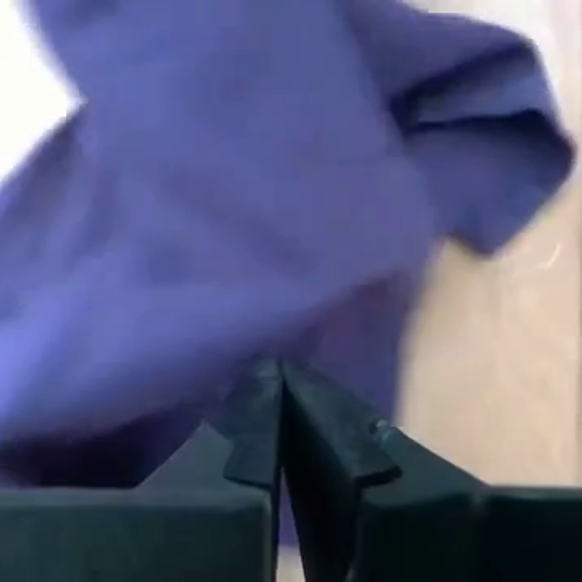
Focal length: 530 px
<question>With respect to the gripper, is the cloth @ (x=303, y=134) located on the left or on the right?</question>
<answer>Right, I think.</answer>
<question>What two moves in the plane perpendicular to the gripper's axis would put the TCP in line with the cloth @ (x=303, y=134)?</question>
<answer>Shift 11 mm to the right and 48 mm up.</answer>
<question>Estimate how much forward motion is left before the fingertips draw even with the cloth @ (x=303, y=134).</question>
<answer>Roughly 52 mm.</answer>
